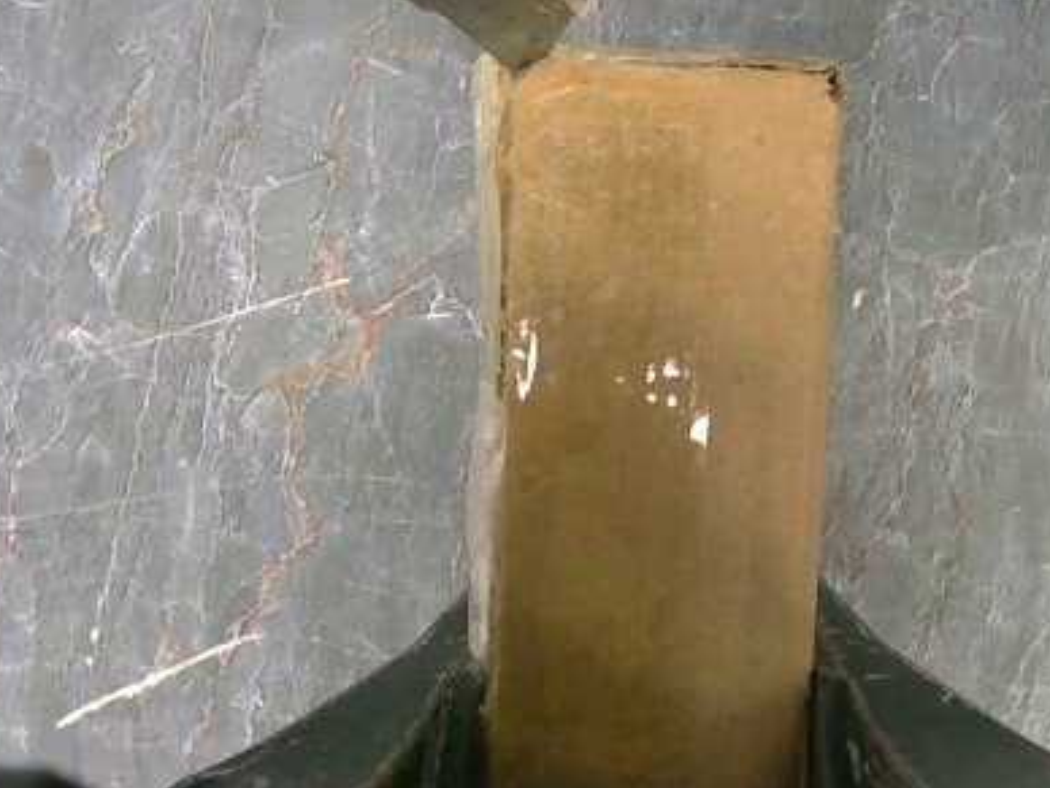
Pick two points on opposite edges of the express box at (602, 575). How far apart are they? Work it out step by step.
True size ≈ 3.2 cm
Opposite edges: (473, 573), (816, 580)
Size in the image = √((816 − 473)² + (580 − 573)²) = 343 px
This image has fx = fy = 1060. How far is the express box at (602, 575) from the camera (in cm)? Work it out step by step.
Distance = focal length × true size / size in the image = 1060 × 3.2 / 343 = 9.9 cm
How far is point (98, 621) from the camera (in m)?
0.27
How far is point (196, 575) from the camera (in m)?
0.26
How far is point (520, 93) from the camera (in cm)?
9.4
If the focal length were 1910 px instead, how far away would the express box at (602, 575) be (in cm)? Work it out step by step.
Distance = focal length × true size / size in the image = 1910 × 3.2 / 343 = 17.8 cm
